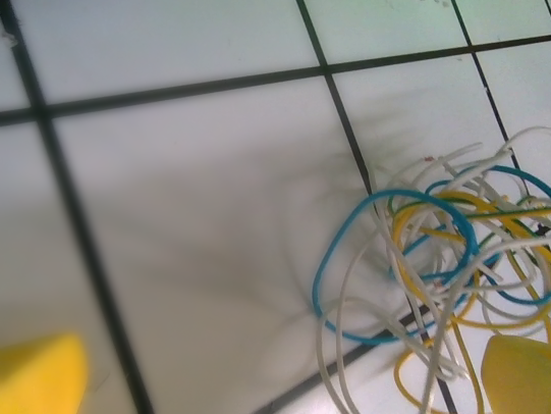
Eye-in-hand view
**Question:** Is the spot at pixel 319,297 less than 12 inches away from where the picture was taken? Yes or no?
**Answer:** Yes

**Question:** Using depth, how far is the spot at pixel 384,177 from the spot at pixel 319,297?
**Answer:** Around 2.2 inches

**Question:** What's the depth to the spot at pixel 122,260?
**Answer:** Around 4.3 inches

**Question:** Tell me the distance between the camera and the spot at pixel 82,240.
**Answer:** Around 4.1 inches

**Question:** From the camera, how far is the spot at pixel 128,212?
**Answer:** Around 4.4 inches

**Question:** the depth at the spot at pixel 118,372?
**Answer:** Around 4.0 inches

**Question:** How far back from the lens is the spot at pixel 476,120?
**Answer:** Around 7.7 inches

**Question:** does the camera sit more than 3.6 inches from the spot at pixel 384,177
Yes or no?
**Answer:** Yes

